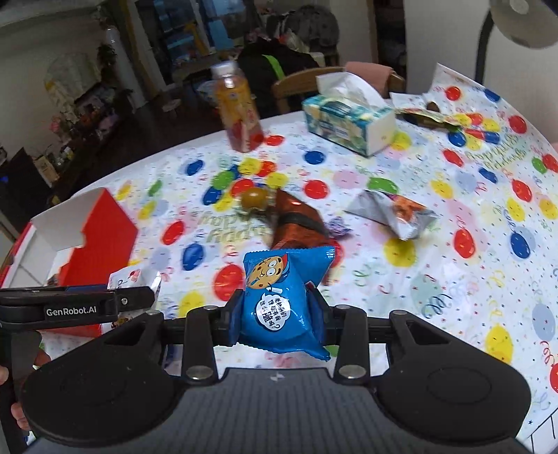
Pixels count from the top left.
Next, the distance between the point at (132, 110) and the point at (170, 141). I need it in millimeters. 2182 mm
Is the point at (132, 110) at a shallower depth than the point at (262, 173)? no
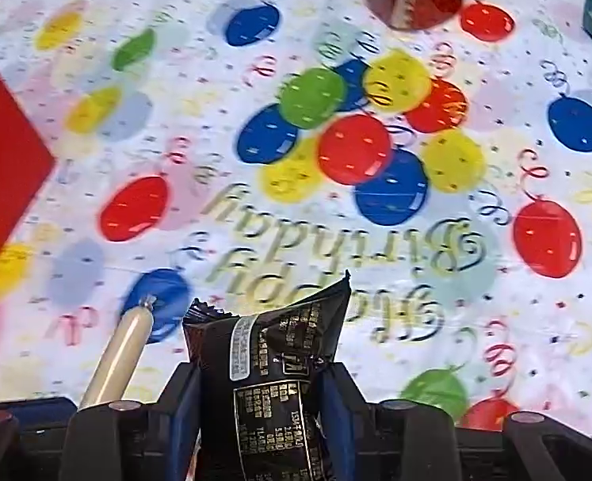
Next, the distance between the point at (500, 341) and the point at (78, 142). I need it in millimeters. 295 mm
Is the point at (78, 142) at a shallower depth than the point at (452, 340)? no
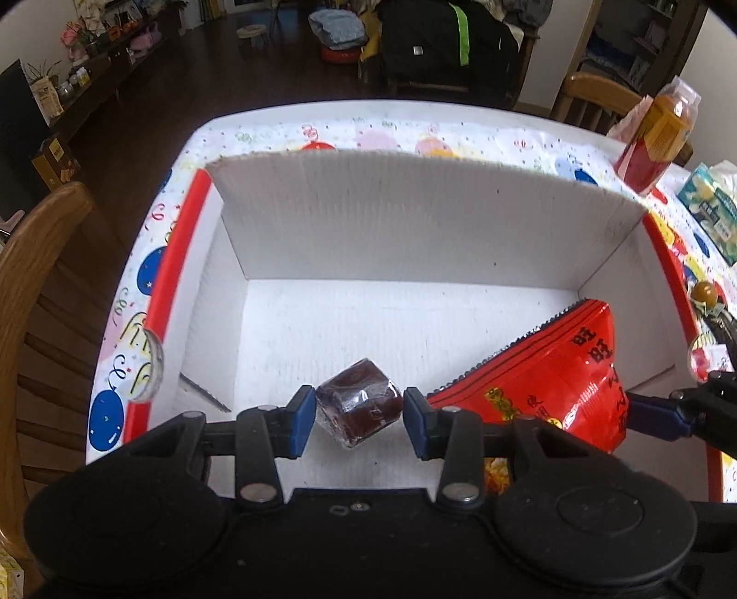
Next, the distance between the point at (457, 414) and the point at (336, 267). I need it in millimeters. 153 mm
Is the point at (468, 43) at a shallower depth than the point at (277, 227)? no
